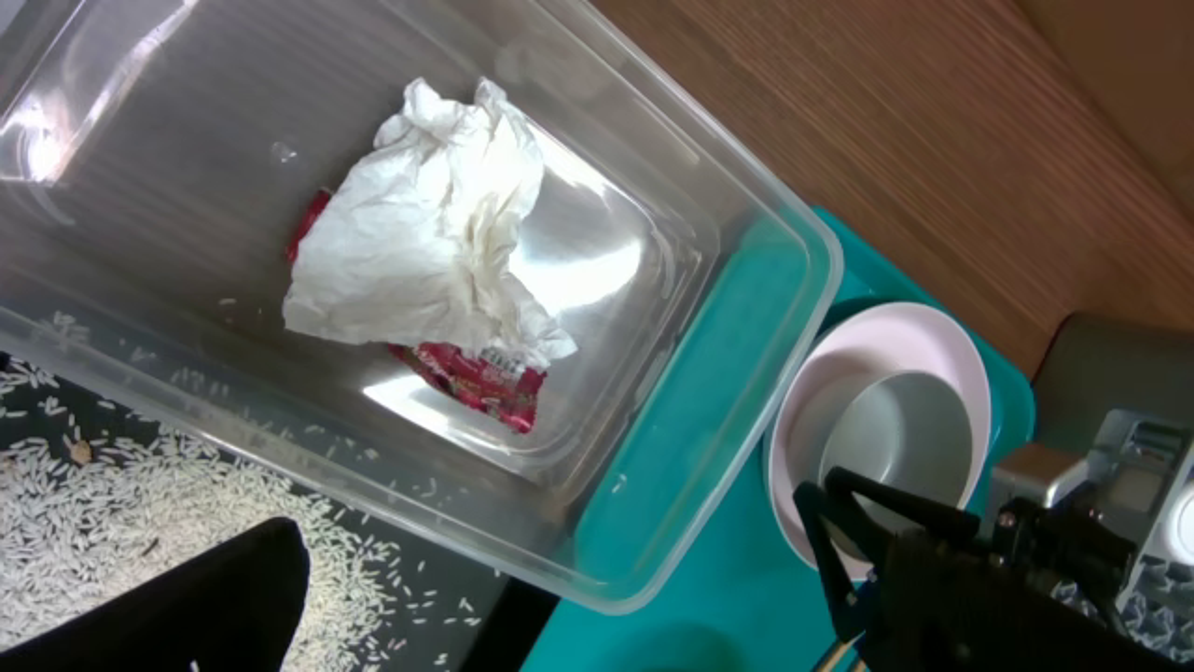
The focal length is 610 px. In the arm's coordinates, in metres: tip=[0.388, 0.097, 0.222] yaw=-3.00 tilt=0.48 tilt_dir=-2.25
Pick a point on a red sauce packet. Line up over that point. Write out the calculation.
Red sauce packet: at (487, 381)
Where the gripper would land: (444, 357)
Error right in the image ≈ 0.019 m
Error up in the image ≈ -0.013 m
Image right, in the arm's axes = (cos(yaw), sin(yaw)) = (cos(-3.00), sin(-3.00)) = (-0.990, -0.141)
Image up, in the arm's axes = (-sin(yaw), cos(yaw)) = (0.141, -0.990)
Move = error right × image right + error up × image up = 0.019 × (-0.990, -0.141) + (-0.013) × (0.141, -0.990) = (-0.021, 0.010) m
New position = tip + move = (0.388, 0.097) + (-0.021, 0.010) = (0.367, 0.107) m
Distance to move = √((-0.021)² + 0.010²) = 0.023 m
Lined up before moving (within 0.02 m)? 0.023 ≥ 0.02, so no
